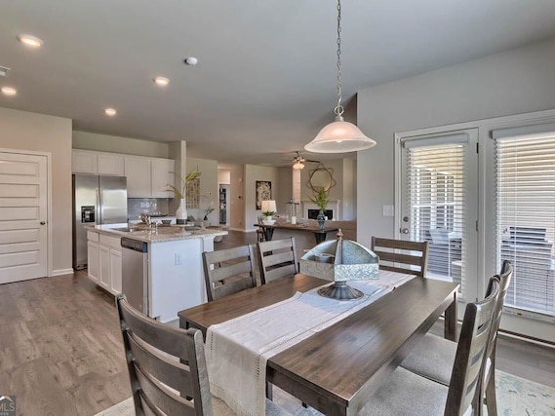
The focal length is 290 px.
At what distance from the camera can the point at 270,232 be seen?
463cm

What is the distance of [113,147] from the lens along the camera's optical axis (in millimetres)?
6139

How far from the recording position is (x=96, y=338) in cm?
260

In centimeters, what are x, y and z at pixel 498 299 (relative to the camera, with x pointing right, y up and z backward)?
(86, -36, -118)

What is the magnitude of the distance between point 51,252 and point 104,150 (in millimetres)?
2394

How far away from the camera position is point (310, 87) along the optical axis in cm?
361

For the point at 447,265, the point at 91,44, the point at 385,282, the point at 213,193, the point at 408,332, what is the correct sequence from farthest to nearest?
1. the point at 213,193
2. the point at 447,265
3. the point at 91,44
4. the point at 385,282
5. the point at 408,332

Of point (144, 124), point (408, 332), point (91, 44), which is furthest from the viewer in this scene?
point (144, 124)

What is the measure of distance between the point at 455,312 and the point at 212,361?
5.18 ft

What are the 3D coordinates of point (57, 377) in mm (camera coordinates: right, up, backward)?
(-1579, -1213, -2028)

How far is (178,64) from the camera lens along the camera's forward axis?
9.63 ft

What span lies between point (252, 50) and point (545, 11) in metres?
2.23

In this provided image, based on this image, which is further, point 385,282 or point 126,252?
point 126,252

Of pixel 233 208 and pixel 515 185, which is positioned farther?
pixel 233 208

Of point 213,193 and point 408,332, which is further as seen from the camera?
point 213,193

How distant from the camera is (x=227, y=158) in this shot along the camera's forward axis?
931 centimetres

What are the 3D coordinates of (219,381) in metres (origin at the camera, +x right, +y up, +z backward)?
(-0.22, -0.65, -1.09)

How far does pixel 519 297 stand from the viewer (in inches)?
108

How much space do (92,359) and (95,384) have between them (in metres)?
0.37

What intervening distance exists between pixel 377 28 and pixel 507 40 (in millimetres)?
1176

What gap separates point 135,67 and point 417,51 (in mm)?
2778

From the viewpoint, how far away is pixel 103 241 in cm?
370

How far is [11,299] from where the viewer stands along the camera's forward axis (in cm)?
356
